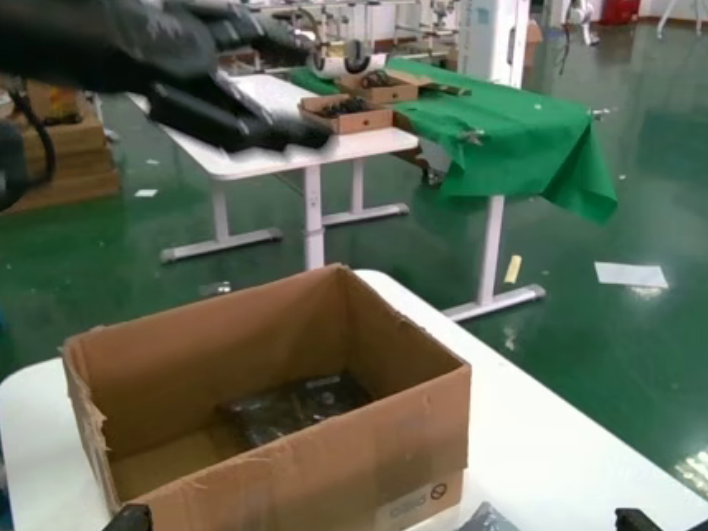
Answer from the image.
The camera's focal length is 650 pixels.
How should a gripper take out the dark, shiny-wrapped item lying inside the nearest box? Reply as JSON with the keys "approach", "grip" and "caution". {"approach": "from above, through the open top", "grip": "gentle but secure, holding the item through its wrapping", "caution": "avoid hitting the box walls or letting the slick wrapping slip"}
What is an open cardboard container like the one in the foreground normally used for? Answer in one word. Storage
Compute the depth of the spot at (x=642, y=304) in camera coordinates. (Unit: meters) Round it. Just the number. 2.4
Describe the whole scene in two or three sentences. An open cardboard box with a dark item in a shiny wrapping inside stands on a white table in the foreground, and a blurry black mechanical arm reaches in from the upper left. Behind it are more white tables, one partly draped with a green cloth and holding shallow cardboard boxes of dark items. The floor is glossy green with scraps of paper scattered on it.
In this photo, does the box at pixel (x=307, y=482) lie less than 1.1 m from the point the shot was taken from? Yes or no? Yes.
